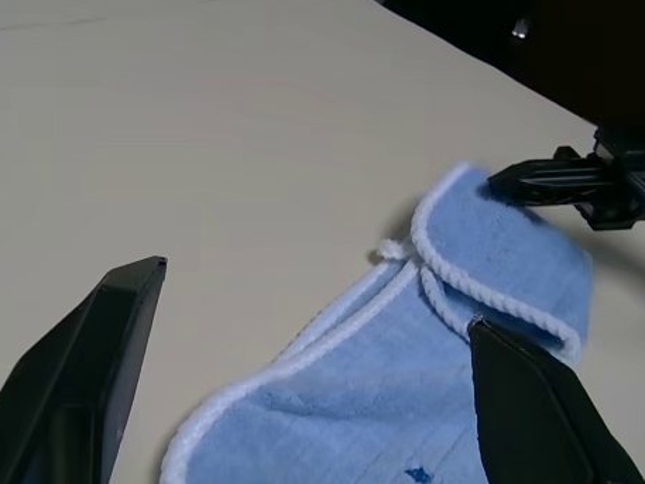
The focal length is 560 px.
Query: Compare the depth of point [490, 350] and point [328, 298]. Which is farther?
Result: point [328, 298]
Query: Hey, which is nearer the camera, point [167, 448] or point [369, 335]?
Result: point [167, 448]
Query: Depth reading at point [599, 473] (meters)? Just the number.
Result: 0.080
